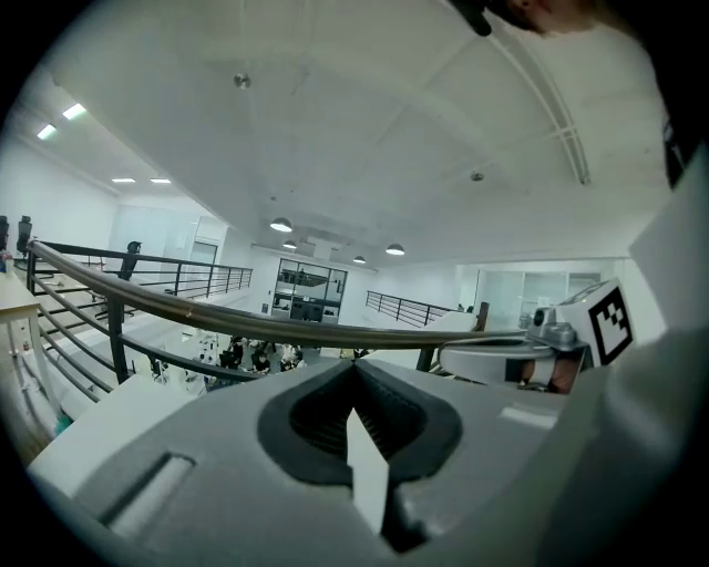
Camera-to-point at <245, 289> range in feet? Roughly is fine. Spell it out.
twenty-one feet
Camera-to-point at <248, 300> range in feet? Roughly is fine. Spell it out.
twenty-three feet
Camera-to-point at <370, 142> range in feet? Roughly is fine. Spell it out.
nine feet
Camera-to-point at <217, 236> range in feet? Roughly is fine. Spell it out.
fourteen feet
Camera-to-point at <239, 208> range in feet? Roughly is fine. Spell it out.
thirteen feet
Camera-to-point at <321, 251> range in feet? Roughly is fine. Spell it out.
twenty-two feet
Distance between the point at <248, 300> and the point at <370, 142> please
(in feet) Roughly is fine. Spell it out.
twenty-five feet
